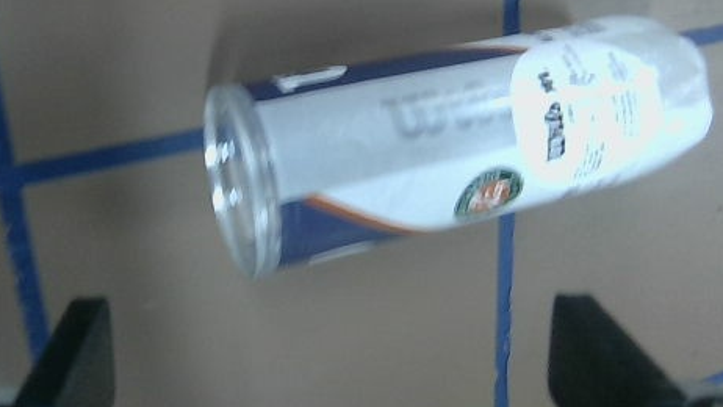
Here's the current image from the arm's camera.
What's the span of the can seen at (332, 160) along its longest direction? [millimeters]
219

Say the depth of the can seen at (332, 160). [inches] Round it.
10

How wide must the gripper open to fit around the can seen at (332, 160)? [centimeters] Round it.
7

